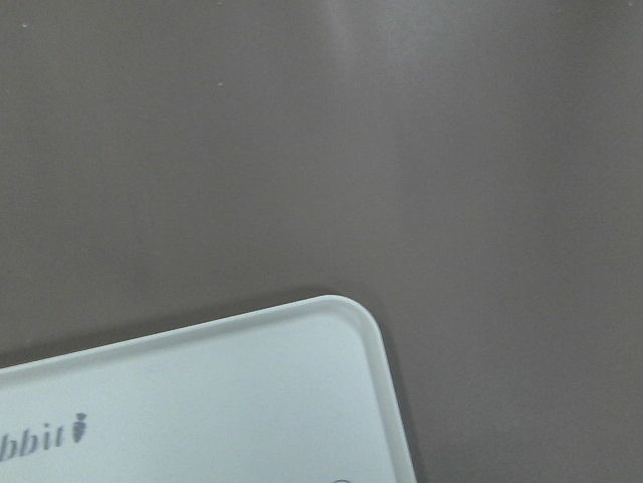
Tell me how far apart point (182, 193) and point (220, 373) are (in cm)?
12.0

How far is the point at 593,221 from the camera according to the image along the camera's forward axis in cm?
37.2

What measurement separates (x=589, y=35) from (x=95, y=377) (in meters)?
0.454

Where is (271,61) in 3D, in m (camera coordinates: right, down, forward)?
(-0.035, -0.128, 0.328)

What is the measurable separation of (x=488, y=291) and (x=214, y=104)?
0.238m

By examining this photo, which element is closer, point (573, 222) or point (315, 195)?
point (315, 195)

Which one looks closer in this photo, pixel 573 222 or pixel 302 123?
pixel 302 123

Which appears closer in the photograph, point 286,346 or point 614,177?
point 286,346

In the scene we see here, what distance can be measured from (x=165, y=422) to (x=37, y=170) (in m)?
0.176

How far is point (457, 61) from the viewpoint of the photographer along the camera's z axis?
1.177 feet

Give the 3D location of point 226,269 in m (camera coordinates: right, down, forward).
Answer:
(-0.063, 0.016, 0.309)

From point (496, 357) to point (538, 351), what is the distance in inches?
1.37

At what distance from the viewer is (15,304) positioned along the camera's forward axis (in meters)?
0.281

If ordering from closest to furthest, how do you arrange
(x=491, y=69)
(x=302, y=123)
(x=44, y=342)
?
(x=44, y=342)
(x=302, y=123)
(x=491, y=69)

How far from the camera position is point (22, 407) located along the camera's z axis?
0.905 feet

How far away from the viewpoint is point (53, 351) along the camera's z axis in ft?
0.929

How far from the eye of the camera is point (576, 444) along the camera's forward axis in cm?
35.1

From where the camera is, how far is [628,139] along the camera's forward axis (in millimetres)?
386

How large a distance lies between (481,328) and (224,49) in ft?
0.885

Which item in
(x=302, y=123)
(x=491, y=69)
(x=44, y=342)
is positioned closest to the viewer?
(x=44, y=342)

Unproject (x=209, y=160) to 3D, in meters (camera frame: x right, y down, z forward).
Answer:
(-0.075, -0.056, 0.314)

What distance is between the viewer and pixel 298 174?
32.5cm

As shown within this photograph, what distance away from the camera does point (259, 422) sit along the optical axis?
0.997ft
